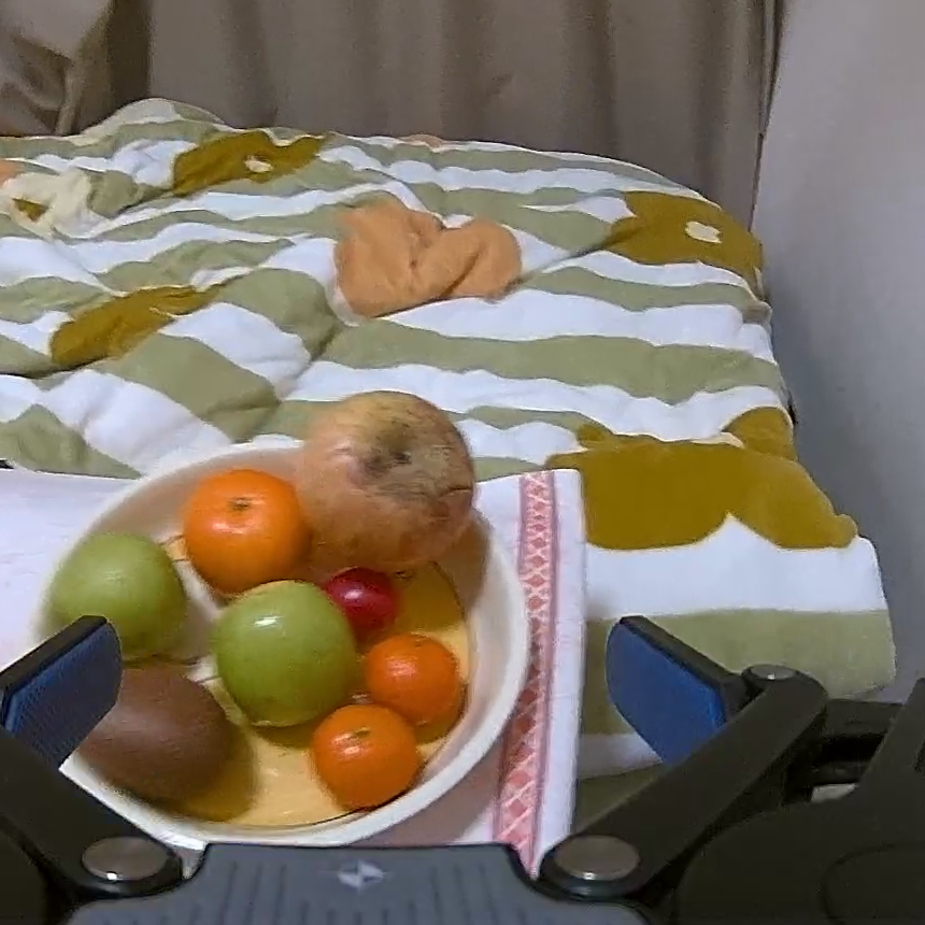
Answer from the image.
Moving the small red fruit at (367, 597) horizontally to reach the white bowl at (152, 509): right or left? Answer in JSON.

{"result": "left"}

Which way along the image's horizontal axis does the tangerine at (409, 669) need to go to meet the white bowl at (152, 509)? Reply with left or right. Answer in JSON.

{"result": "left"}

Is the tangerine narrow enough to be grasped by fingers that can open only to 70 mm? Answer in JSON.

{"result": true}

Compared to the white bowl at (152, 509), is the orange at (367, 762) more to the left or to the right in this photo? Answer in JSON.

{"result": "right"}

Which way in the image, up or down, should the robot move the orange at (367, 762) to put it at the small red fruit at (367, 597)? Answer in JSON.

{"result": "up"}

Assuming the tangerine stays put, should the white bowl at (152, 509) be carried down or up in the picture to reach it? Answer in JSON.

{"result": "down"}

